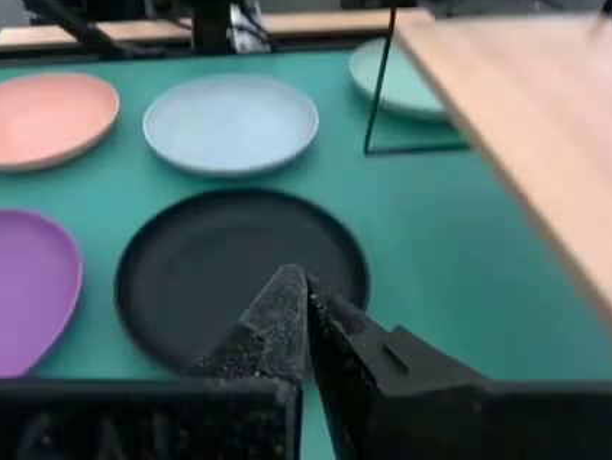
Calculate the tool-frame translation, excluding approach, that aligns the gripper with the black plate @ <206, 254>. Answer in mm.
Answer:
Move 50mm to the left and 130mm down.
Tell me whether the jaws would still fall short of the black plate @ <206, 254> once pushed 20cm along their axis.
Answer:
Yes.
